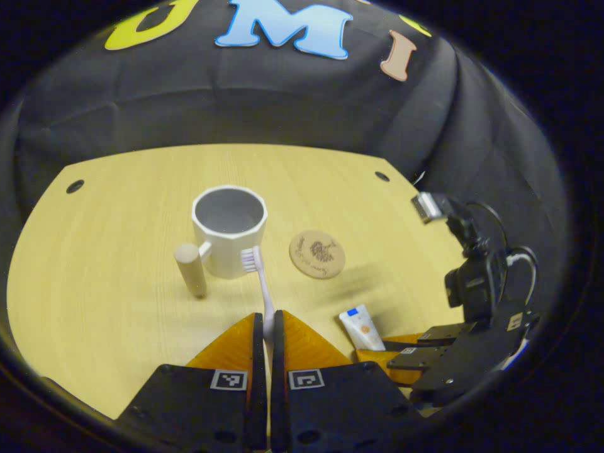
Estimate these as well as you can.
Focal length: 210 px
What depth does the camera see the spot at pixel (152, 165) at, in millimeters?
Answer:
About 378 millimeters from the camera.
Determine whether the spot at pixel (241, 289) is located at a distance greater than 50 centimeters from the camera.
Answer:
No
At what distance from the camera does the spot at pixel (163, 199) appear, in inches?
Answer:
The spot at pixel (163, 199) sits about 12.4 inches away.
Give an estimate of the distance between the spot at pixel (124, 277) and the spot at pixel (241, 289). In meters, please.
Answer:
Roughly 0.173 meters in a straight line.
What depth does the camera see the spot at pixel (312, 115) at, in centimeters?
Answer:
56.3 centimeters from the camera.
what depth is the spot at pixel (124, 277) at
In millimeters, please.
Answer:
The spot at pixel (124, 277) sits about 190 millimeters away.
